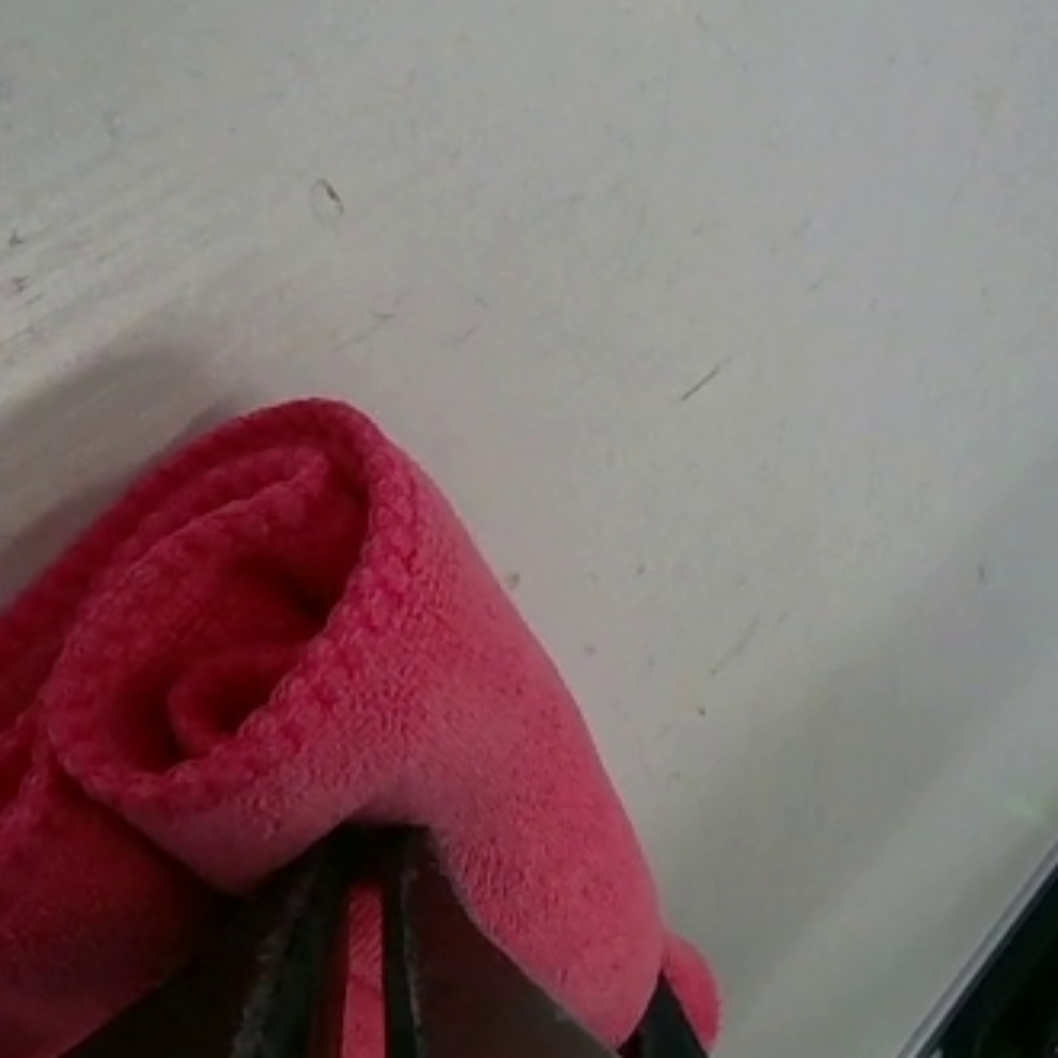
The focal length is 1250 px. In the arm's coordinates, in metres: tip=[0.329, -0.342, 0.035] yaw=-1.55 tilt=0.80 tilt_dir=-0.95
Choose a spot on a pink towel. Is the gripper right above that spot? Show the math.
Pink towel: pixel (277, 649)
Spot straight below the gripper: (253, 752)
Error right in the picture ≈ -0.010 m
Error up in the picture ≈ 0.026 m
Picture right, in the arm's axes = (cos(yaw), sin(yaw)) = (cos(-1.55), sin(-1.55)) = (0.021, -1.000)
Picture up, in the arm's axes = (-sin(yaw), cos(yaw)) = (1.000, 0.021)
Move = error right × picture right + error up × picture up = -0.010 × (0.021, -1.000) + 0.026 × (1.000, 0.021) = (0.026, 0.011) m
Goal = tip + move = (0.329, -0.342) + (0.026, 0.011) = (0.355, -0.331) m
Length of the move = √(0.026² + 0.011²) = 0.028 m
Lined up (within 0.02 m)? 0.028 ≥ 0.02, so no
